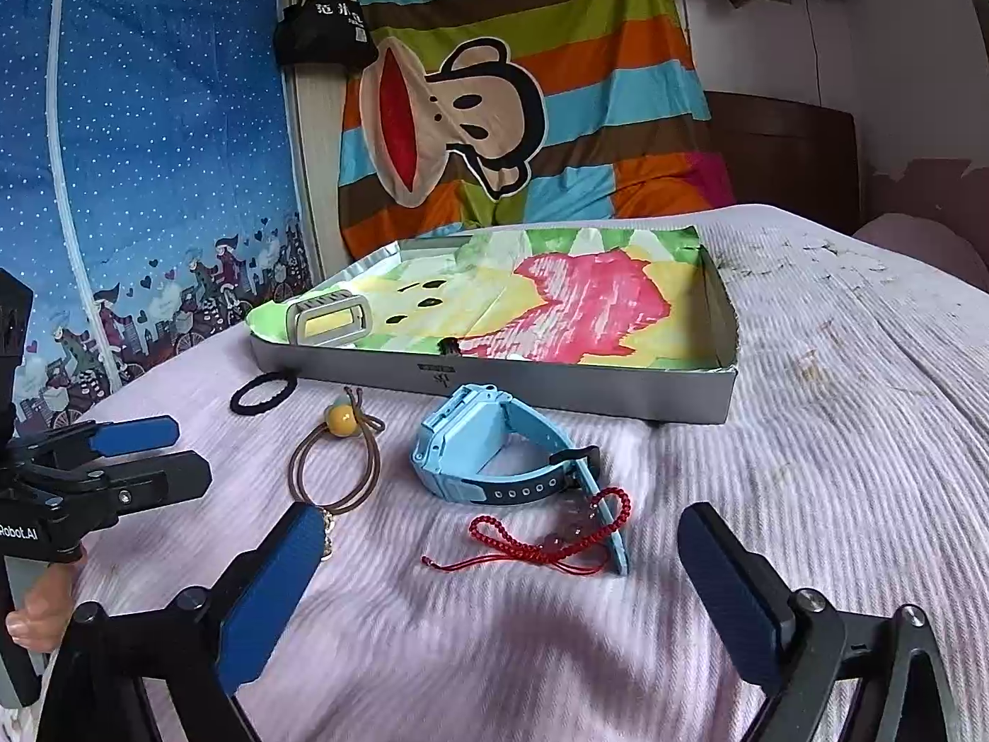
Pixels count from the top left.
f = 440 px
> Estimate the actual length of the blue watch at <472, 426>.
7.8 cm
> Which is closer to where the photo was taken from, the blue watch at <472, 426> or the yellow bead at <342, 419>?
the blue watch
